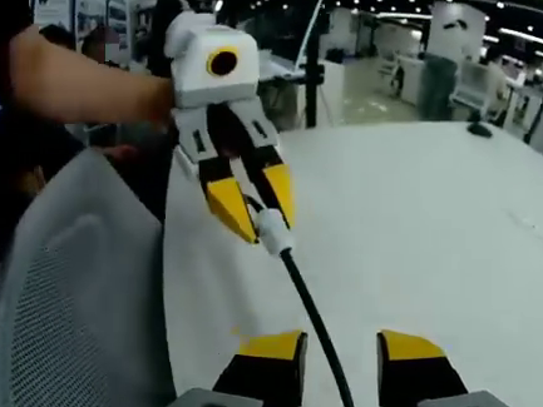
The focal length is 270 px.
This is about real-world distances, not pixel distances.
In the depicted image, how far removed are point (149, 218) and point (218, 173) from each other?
0.792ft

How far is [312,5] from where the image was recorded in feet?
1.75

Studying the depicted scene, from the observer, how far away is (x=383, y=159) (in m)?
0.54

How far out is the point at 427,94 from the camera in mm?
3074

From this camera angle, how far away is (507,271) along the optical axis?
261mm

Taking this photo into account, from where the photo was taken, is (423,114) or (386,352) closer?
(386,352)

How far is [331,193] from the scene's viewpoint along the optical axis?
17.33 inches

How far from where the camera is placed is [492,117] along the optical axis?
7.156ft

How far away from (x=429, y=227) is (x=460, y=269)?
0.09m

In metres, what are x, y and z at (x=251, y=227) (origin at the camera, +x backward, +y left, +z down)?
(-0.176, 0.014, 0.016)

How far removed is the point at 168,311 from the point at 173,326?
2.2 cm

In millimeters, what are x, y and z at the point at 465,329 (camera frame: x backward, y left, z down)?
(-211, -206, 145)

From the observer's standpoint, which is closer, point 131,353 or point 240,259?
point 131,353

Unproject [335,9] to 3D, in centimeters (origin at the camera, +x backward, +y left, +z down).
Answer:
(-435.5, -108.5, -407.9)

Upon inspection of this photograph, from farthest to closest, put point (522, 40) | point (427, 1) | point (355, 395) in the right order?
point (427, 1)
point (522, 40)
point (355, 395)

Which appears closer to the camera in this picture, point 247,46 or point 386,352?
point 386,352

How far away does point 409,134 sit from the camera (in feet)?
2.21

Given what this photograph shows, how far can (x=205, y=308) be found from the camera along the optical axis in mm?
275

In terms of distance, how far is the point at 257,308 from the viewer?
10.74 inches

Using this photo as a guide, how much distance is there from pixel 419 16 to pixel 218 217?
6154 mm

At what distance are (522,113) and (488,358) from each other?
14.353 ft

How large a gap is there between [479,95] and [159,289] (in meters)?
3.35

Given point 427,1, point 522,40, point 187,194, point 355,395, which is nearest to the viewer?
point 355,395
